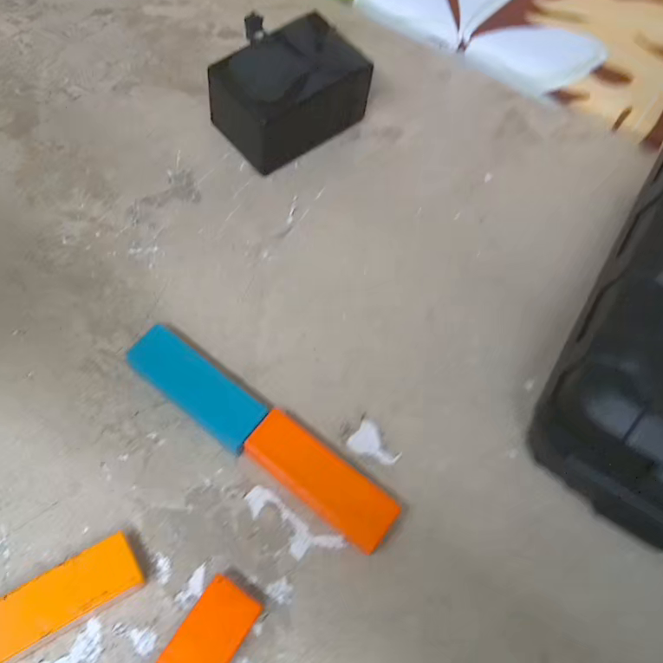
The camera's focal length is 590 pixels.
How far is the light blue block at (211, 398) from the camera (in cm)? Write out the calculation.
True span ≈ 8.9 cm
Endpoints: (138, 341), (253, 431)
Span in the image = √((253 - 138)² + (431 - 341)²) = 146 px
Distance from the camera = focal length × true span / span in the image = 590 × 8.9 / 146 = 36.0 cm
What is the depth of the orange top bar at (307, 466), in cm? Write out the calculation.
True span ≈ 8.8 cm
Endpoints: (258, 426), (387, 532)
Span in the image = √((387 - 258)² + (532 - 426)²) = 167 px
Distance from the camera = focal length × true span / span in the image = 590 × 8.8 / 167 = 31.1 cm
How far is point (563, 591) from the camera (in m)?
0.314
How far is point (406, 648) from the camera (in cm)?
30.1
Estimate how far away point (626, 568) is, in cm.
32.0
